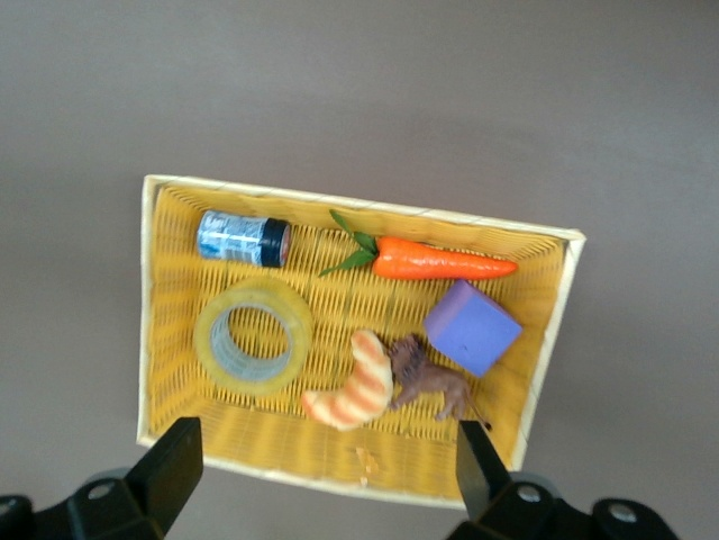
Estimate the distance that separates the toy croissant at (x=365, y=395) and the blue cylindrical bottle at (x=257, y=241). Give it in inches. 7.4 in
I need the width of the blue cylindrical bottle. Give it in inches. 1.6 in
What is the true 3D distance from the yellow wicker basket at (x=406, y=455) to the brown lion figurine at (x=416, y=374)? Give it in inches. 4.0 in
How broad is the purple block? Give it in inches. 3.1 in
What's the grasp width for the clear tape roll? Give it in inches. 4.6 in
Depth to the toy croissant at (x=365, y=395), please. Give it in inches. 17.4 in
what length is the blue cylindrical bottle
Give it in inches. 3.3 in
